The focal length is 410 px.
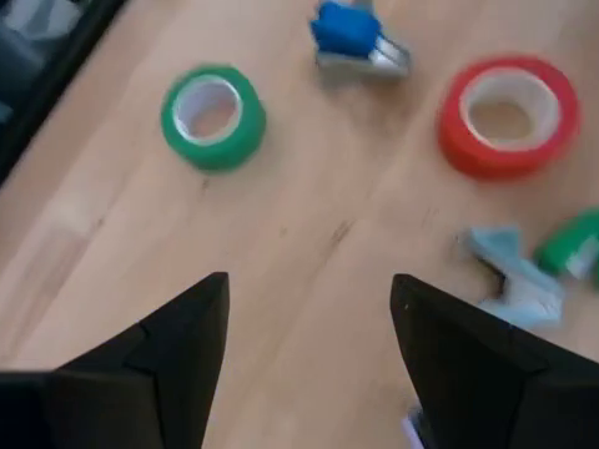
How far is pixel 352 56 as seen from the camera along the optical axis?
0.741ft

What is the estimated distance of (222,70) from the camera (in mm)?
239

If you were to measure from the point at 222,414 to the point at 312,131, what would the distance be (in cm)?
17.0

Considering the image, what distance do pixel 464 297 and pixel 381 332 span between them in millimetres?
46

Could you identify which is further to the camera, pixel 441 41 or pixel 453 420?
pixel 441 41

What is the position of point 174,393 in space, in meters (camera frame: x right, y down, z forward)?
(-0.021, 0.028, 0.065)

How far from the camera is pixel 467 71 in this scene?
21.3cm

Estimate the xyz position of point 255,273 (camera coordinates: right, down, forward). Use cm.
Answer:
(-2.6, 2.8, 23.2)

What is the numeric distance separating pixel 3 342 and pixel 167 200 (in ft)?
0.467

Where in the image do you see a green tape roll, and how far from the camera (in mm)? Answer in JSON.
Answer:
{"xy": [212, 115], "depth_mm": 248}

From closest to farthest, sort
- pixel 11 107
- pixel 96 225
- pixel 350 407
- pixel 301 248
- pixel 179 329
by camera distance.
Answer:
1. pixel 179 329
2. pixel 350 407
3. pixel 301 248
4. pixel 96 225
5. pixel 11 107

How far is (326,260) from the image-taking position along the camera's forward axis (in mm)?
227

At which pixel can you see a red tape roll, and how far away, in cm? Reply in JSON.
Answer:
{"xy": [506, 114], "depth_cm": 22.8}

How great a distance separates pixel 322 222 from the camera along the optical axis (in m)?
0.233

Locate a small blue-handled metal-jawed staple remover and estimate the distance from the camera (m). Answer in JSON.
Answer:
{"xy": [356, 39], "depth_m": 0.217}

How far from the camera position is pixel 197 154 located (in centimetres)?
23.0

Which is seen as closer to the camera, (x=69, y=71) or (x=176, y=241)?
(x=176, y=241)

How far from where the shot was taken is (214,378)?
9.1cm

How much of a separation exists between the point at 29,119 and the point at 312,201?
0.732ft

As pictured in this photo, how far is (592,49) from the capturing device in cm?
22.9
